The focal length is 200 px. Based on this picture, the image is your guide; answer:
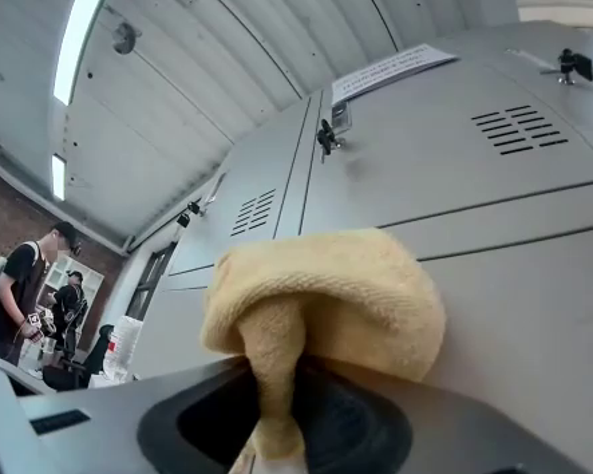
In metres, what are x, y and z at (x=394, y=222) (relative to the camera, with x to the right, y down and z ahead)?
(0.067, -0.010, 0.133)

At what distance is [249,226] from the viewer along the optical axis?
242mm

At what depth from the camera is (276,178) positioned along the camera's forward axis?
27.2 centimetres

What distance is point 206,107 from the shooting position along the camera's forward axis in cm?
144.8

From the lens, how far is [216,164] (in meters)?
1.941

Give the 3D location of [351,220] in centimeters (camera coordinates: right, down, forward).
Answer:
(4.3, -1.3, 15.6)

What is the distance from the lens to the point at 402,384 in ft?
0.200

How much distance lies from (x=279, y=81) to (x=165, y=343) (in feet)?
5.435

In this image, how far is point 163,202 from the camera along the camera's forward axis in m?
2.513

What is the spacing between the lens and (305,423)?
0.079 metres

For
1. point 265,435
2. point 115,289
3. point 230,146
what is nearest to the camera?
point 265,435

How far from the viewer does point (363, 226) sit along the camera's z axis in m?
0.147

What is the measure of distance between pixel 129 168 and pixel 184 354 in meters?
2.815

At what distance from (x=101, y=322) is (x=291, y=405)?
454.4cm

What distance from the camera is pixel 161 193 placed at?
2.351 m

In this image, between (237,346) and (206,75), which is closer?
(237,346)

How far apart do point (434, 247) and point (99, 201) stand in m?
4.197

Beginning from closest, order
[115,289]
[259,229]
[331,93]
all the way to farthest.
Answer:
[259,229] < [331,93] < [115,289]

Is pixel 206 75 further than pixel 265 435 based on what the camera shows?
Yes

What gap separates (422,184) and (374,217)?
0.145ft

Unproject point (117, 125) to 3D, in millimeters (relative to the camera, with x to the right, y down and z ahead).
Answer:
(-1818, -1197, 1502)

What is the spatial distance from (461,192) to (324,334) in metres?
0.125

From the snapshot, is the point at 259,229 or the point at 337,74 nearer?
the point at 259,229
